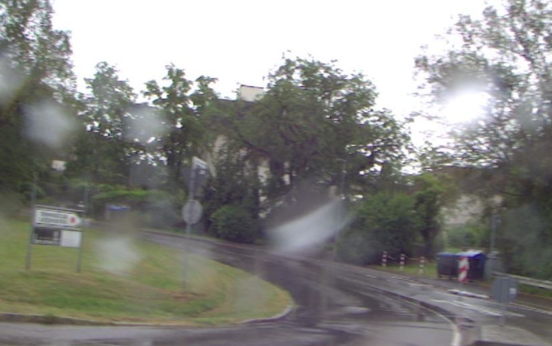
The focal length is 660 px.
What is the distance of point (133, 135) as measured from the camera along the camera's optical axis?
7002cm

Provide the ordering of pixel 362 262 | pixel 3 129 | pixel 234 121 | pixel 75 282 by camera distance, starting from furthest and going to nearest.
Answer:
pixel 234 121, pixel 3 129, pixel 362 262, pixel 75 282

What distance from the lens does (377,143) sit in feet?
164

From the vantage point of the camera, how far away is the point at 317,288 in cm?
2451

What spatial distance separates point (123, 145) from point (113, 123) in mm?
2249

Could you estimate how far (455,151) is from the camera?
1142 inches

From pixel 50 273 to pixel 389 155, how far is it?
37137 mm

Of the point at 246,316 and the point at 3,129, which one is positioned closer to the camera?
the point at 246,316

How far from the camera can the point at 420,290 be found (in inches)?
1073

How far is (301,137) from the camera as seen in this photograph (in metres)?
54.1

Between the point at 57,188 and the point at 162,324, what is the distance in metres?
70.3

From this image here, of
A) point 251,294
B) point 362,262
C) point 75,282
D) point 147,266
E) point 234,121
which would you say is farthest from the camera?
point 234,121

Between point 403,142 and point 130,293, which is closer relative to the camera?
point 130,293

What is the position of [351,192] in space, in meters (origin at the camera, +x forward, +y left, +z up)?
(58.92, -6.75, -1.75)

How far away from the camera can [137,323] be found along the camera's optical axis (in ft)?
37.6

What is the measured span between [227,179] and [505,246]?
80.7 ft

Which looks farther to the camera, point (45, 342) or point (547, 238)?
point (547, 238)

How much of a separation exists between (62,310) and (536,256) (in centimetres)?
2316

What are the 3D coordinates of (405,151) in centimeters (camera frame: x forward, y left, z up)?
(5188, -1011, 154)

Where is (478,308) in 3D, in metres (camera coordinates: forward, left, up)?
(21.67, -6.79, -4.34)

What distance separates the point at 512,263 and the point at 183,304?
69.3ft

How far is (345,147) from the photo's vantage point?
2037 inches

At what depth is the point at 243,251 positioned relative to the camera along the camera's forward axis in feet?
160
